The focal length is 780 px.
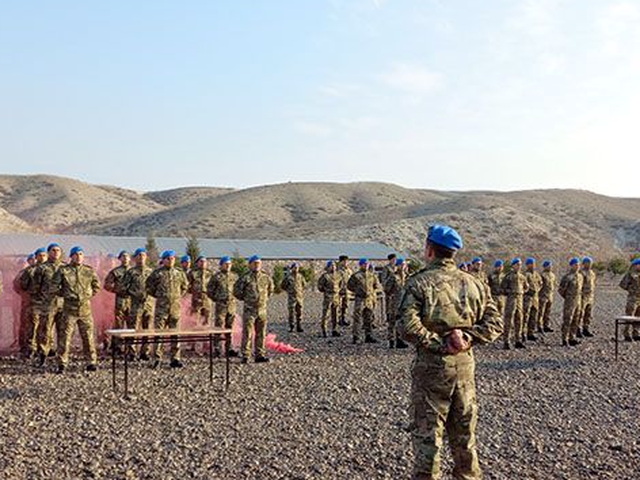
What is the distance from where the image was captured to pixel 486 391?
11958mm

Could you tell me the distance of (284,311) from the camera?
29523 mm

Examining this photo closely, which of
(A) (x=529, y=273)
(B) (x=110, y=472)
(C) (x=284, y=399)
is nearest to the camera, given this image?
(B) (x=110, y=472)

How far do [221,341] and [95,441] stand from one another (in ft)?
30.4

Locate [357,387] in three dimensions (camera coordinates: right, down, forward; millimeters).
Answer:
(599, 2367, 12395)

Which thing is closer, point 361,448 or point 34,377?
point 361,448

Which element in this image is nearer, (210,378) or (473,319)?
(473,319)

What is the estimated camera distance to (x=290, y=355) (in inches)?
652

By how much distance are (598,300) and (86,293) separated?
29.5 metres

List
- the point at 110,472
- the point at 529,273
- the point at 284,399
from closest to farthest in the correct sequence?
the point at 110,472, the point at 284,399, the point at 529,273

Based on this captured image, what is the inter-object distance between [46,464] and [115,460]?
65cm

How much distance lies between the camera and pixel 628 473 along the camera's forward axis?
7321mm

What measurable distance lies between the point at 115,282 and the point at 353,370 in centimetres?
494

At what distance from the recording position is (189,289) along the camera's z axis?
54.7 ft

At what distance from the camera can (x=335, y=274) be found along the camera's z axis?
2065 centimetres

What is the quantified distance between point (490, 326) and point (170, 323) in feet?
33.9

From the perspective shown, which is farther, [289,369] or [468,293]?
[289,369]

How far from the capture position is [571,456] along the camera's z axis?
7970 mm

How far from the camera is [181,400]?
11168 millimetres

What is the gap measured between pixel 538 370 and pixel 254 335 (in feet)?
18.3

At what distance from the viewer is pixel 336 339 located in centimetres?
1994

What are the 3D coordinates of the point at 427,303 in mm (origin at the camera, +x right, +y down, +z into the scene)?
(769, 455, 5547)

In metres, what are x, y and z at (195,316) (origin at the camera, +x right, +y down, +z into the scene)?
(-2.74, 1.72, 17.35)
